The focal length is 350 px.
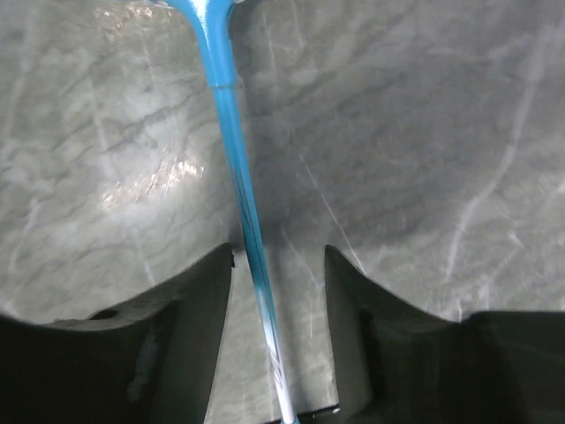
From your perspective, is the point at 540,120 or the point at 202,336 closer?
the point at 202,336

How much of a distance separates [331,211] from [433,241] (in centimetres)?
5.0

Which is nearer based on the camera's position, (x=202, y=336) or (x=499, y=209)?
(x=202, y=336)

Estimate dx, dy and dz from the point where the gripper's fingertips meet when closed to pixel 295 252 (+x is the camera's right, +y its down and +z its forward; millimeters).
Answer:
(8, 0, 8)

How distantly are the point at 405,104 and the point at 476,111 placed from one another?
0.027m

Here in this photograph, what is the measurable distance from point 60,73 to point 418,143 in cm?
12.9

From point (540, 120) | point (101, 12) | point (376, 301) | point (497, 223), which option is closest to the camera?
point (376, 301)

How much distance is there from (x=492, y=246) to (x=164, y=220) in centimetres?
14.7

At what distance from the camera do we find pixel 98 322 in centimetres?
6.7

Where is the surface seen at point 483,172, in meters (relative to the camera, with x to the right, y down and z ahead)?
(0.078, -0.015, 0.139)

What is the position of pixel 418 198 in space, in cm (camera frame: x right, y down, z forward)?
(5.4, -0.5, 14.4)

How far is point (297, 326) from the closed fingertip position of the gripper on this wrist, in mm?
55

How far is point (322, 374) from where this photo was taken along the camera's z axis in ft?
0.673

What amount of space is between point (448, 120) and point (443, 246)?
59mm

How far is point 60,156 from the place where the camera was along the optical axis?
0.429ft

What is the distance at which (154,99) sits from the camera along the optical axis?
121 millimetres

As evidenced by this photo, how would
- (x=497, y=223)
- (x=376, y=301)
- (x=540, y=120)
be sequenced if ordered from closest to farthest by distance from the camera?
(x=376, y=301) → (x=540, y=120) → (x=497, y=223)

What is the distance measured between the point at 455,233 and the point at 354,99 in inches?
3.06

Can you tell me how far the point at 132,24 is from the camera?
0.356 feet

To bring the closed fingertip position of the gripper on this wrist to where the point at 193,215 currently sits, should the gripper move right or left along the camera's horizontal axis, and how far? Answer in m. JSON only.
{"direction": "left", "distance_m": 0.035}

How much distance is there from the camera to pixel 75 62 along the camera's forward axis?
0.114 meters

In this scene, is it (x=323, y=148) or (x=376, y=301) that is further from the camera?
(x=323, y=148)

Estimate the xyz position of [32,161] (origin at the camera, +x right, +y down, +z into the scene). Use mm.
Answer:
(-98, -19, 131)

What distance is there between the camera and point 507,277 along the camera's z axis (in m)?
0.169

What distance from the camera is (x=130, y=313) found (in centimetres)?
7.7

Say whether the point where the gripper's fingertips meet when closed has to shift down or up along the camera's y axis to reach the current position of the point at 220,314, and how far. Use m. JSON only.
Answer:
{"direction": "down", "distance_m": 0.019}

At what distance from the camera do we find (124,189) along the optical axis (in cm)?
13.9
